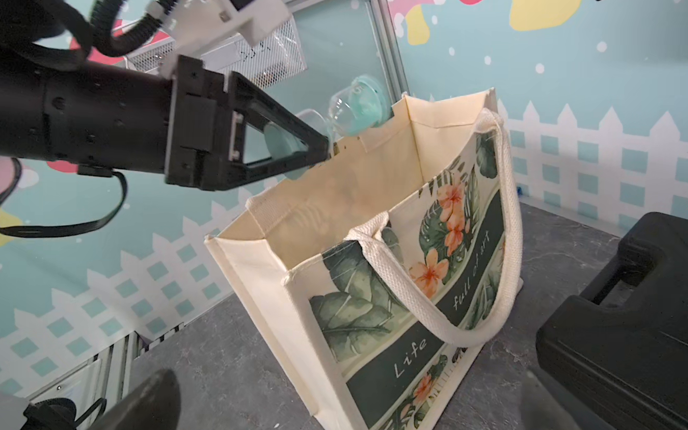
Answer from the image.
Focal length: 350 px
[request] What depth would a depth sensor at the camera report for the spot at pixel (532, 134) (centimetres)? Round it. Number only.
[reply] 58
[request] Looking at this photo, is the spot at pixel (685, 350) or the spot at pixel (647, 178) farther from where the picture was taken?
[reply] spot at pixel (647, 178)
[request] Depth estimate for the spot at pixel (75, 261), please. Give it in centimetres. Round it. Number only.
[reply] 64
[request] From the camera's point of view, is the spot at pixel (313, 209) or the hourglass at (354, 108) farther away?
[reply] spot at pixel (313, 209)
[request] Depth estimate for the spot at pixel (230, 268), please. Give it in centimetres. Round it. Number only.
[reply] 31
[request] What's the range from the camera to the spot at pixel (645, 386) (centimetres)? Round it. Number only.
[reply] 28
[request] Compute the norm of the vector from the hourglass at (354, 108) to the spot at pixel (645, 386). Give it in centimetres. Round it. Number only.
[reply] 32
